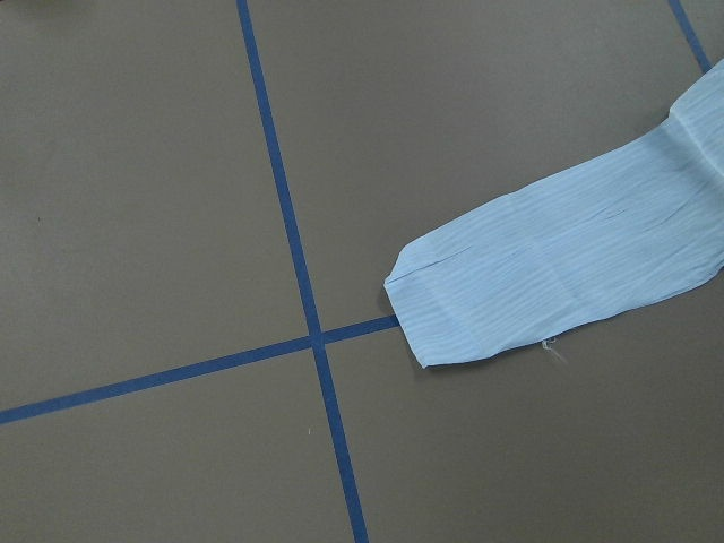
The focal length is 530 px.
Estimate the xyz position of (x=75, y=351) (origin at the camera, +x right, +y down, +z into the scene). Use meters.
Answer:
(-0.229, 0.061, 0.418)

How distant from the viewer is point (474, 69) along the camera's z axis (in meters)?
0.480

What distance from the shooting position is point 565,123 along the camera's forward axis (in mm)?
466

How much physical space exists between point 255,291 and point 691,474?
0.363 m

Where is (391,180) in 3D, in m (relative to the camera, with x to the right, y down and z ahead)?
(0.025, -0.081, 0.454)

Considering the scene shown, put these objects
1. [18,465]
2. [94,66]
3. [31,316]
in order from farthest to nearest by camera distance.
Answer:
[94,66] → [31,316] → [18,465]

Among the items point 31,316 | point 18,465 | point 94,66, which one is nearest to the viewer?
point 18,465

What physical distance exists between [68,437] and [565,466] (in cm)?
37.7

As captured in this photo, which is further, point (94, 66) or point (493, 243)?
point (94, 66)

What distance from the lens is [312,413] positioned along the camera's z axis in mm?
405

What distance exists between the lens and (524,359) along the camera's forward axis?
0.415 meters

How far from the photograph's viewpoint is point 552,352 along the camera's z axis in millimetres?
416

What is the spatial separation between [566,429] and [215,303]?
0.291 metres

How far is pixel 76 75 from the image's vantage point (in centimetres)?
48.3

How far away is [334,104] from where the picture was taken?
0.472 metres

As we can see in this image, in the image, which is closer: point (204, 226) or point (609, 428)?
point (609, 428)

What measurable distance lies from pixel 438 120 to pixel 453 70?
0.053 m

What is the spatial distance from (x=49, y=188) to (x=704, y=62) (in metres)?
0.598

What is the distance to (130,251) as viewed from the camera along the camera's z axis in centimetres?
43.9

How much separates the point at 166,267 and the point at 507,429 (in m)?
0.301

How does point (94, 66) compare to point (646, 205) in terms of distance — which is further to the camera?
point (94, 66)

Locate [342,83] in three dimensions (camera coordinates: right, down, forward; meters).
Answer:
(-0.018, -0.174, 0.478)

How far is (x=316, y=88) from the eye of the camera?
477 mm
